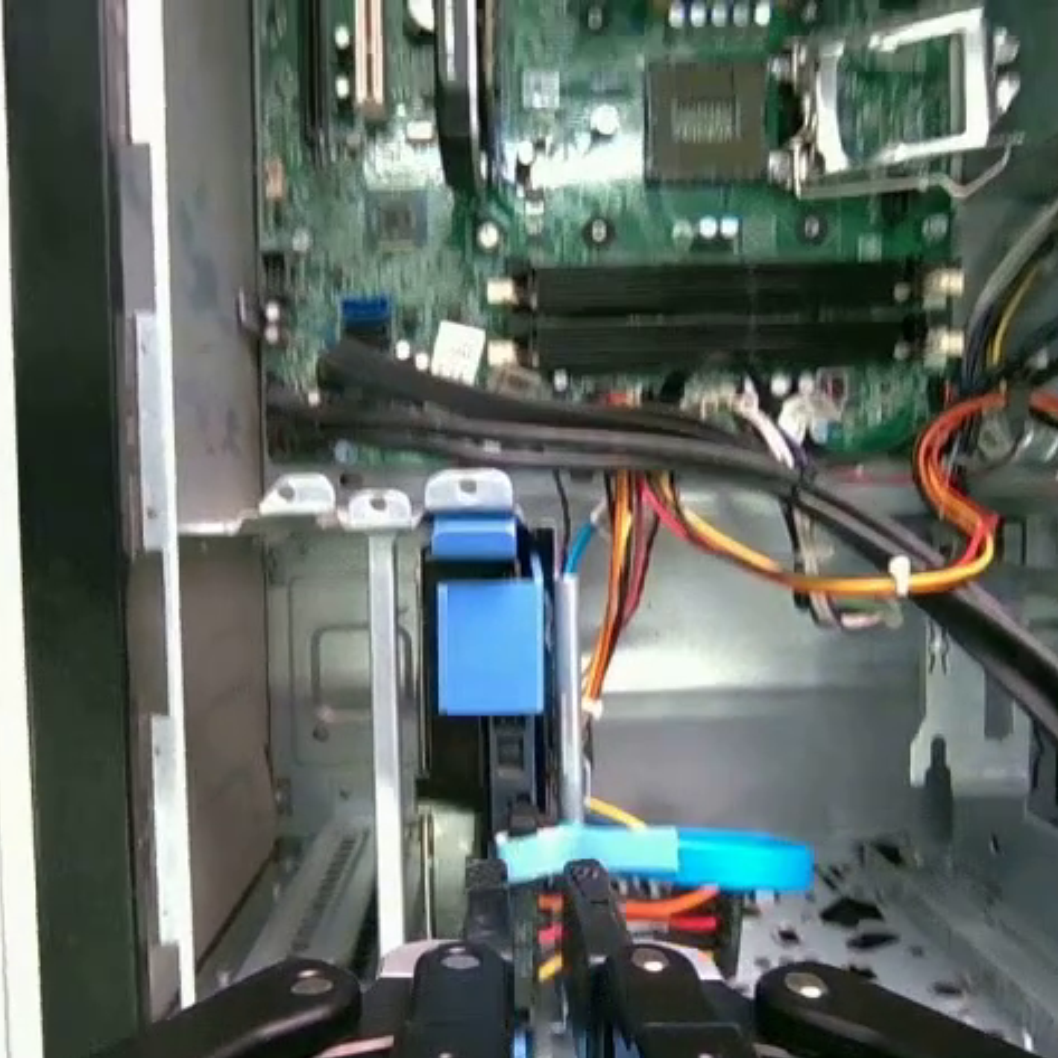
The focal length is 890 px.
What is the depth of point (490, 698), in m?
0.176
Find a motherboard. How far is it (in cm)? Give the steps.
Pixel: (524, 195)
Edge pixels: (260, 228), (949, 228)
Span in the image = 949 - 260 = 689 px
Physical span ≈ 24.3 cm
Depth = focal length · physical span / span in the image = 890 · 24.3 / 689 = 31.4 cm
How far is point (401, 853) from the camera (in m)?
0.182
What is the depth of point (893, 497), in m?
0.313
